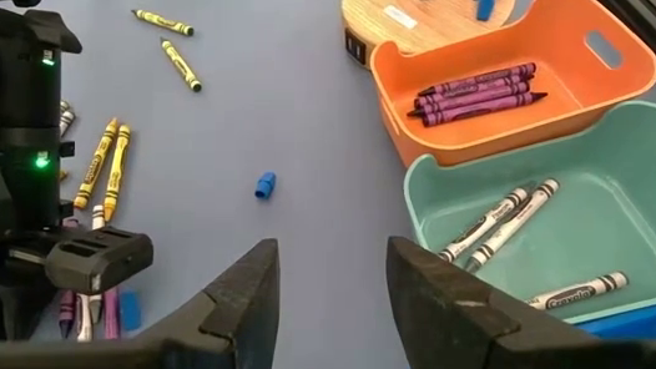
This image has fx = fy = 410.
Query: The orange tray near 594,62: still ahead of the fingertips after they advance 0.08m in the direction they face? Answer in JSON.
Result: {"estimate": true}
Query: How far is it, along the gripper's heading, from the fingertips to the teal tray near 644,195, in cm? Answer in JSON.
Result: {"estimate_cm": 13.0}
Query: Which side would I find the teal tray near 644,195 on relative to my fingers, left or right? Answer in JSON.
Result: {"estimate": "right"}
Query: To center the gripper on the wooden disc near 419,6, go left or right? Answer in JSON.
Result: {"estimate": "right"}
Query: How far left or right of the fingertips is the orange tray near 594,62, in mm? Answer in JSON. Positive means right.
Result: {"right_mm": 194}
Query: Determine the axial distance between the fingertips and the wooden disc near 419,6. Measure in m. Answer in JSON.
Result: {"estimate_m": 0.269}
